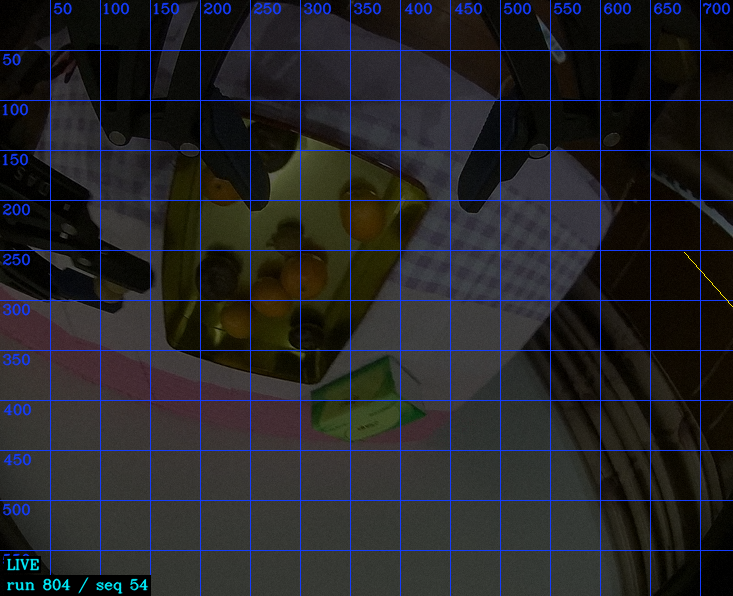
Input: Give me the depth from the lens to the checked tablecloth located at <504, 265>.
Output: 290 mm
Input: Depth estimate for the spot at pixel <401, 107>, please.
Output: 185 mm
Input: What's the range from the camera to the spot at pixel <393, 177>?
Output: 218 mm
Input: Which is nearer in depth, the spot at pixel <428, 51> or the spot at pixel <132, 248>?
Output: The spot at pixel <132, 248>
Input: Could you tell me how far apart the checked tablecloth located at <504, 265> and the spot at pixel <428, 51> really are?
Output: 593 mm
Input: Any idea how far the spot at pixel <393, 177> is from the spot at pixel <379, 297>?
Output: 125 mm
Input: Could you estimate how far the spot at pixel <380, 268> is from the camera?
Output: 231 mm
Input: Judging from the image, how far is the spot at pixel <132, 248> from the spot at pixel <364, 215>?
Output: 239 mm
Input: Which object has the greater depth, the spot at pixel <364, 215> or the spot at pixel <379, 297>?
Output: The spot at pixel <379, 297>
